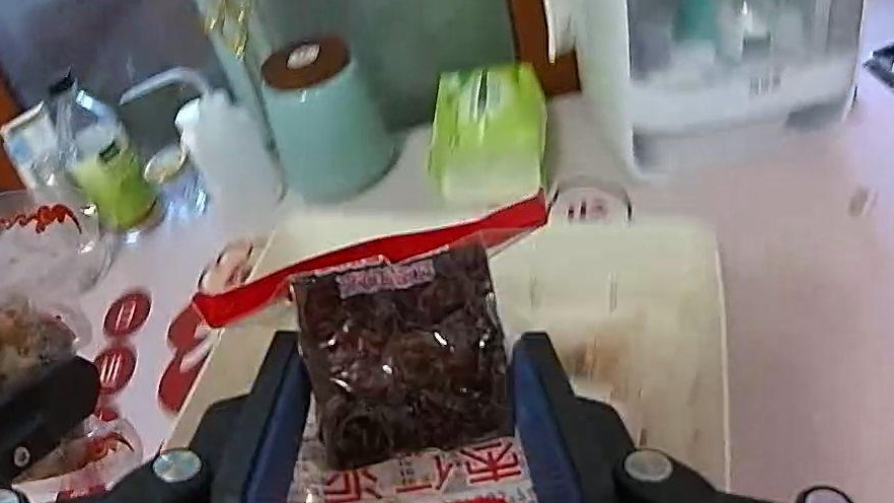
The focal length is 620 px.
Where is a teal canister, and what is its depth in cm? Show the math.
Position in the image: (331, 140)
Edges: (285, 45), (356, 192)
Size in the image = √((356 − 285)² + (192 − 45)²) = 163 px
Real size ≈ 16.1 cm
Depth = focal length × real size / size in the image = 620 × 16.1 / 163 = 61.2 cm
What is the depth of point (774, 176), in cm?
50.0
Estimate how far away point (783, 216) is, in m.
0.47
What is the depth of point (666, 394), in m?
0.38
